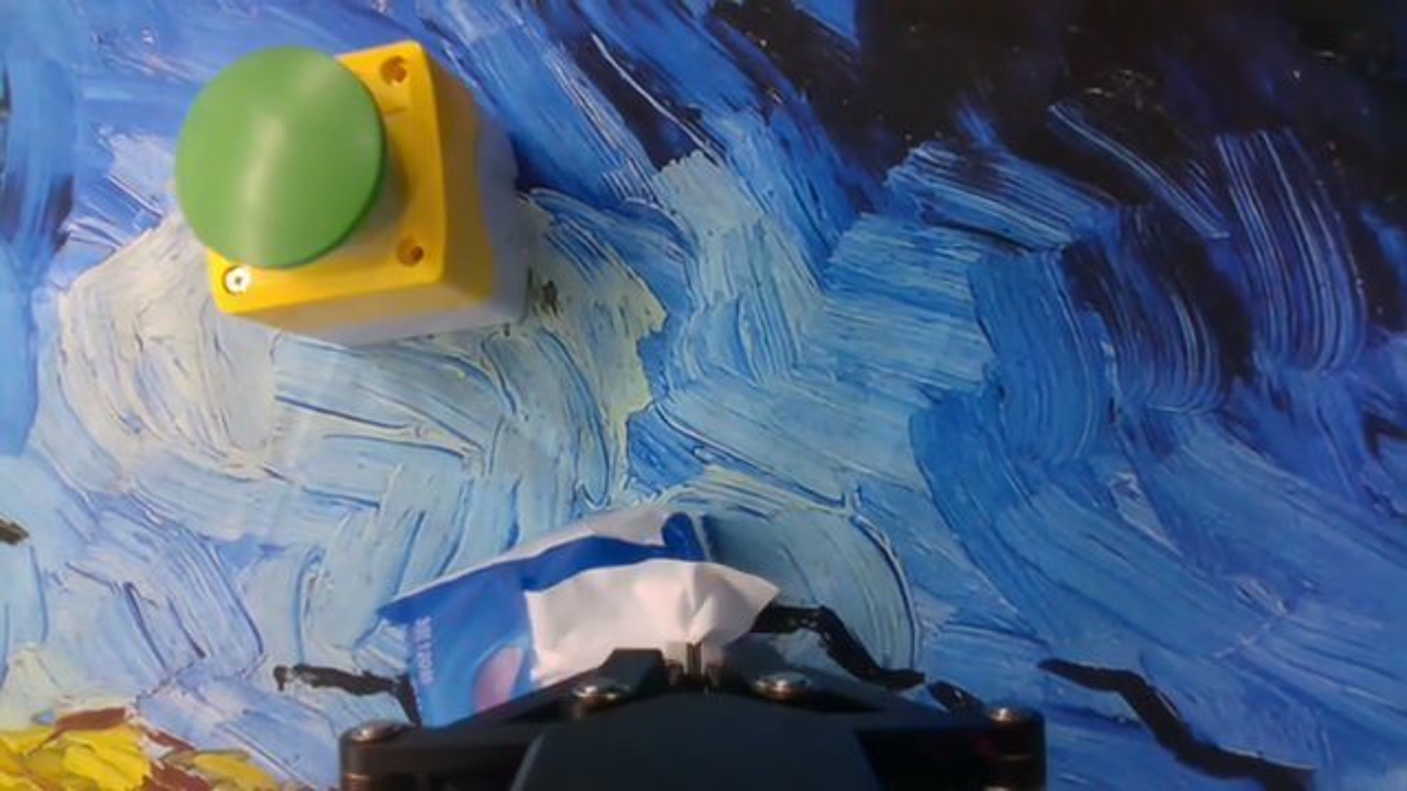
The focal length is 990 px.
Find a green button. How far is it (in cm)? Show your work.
Position in the image: (280, 146)
Edge pixels: (281, 47), (281, 266)
Size in the image = 266 - 47 = 219 px
True size ≈ 5.8 cm
Depth = focal length · true size / size in the image = 990 · 5.8 / 219 = 26.2 cm
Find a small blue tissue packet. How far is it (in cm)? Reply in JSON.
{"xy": [607, 585], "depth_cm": 24.5}
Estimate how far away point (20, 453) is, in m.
0.357
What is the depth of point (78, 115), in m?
0.373
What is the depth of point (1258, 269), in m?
0.289
